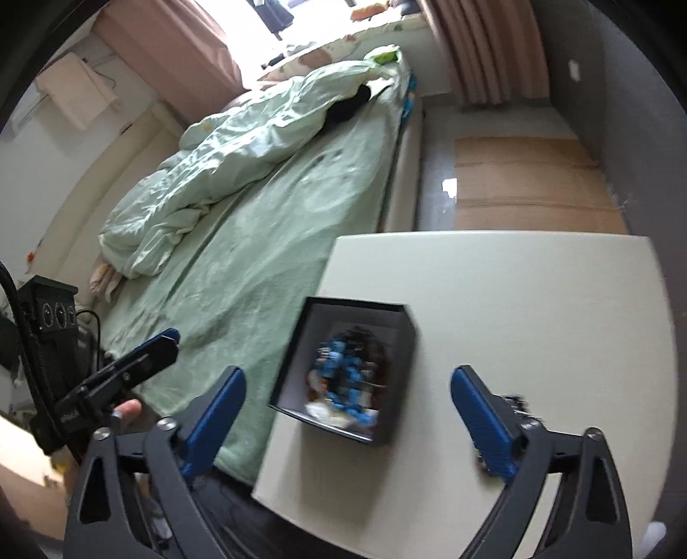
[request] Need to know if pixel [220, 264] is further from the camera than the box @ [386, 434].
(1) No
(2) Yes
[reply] 2
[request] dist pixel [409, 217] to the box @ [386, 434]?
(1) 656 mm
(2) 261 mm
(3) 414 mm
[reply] 1
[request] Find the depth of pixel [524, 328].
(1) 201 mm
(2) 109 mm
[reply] 1
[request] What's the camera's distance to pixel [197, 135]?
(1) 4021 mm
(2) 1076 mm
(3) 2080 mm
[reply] 2
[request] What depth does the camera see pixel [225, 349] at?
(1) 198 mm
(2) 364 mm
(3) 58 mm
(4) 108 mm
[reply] 2
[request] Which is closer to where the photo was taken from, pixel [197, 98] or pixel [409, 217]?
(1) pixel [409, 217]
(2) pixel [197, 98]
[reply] 1
